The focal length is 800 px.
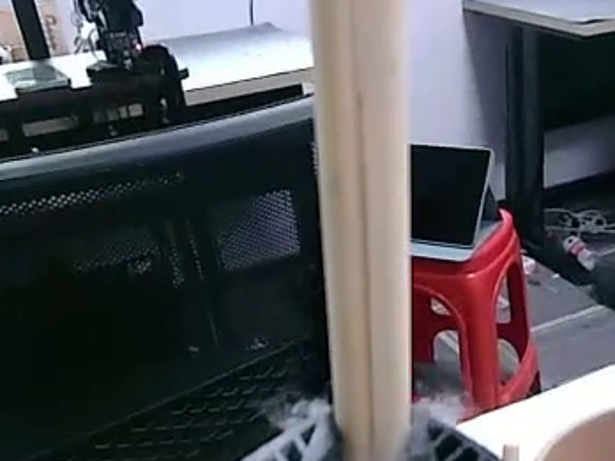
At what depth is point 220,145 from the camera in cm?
53.1

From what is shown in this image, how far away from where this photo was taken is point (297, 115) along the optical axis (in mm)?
531

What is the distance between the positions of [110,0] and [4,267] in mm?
528

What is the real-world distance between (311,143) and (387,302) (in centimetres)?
43.3

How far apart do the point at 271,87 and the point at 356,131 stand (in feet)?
3.652

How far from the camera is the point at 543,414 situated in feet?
1.493

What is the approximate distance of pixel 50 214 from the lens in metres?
0.506

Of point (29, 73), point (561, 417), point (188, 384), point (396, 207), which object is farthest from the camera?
point (29, 73)

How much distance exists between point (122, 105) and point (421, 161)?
40.9 centimetres

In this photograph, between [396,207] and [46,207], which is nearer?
[396,207]

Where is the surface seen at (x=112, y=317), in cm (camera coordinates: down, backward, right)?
(6.0, -56.4, -13.3)

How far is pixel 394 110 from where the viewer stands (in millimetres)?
99

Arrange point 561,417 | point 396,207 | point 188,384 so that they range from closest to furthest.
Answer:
1. point 396,207
2. point 561,417
3. point 188,384

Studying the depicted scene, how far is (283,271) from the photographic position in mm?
598

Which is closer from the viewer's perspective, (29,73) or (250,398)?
(250,398)

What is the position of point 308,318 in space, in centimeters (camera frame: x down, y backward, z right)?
(7.0, -63.2, 0.1)

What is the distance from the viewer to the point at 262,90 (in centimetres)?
119.5

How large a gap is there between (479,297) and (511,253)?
10.2 centimetres

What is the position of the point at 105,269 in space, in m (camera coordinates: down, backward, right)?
(0.026, -0.541, -0.132)

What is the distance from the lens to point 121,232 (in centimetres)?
52.8

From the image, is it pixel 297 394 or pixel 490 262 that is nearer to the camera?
pixel 297 394

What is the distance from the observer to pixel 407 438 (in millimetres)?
119

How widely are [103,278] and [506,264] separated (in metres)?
0.691
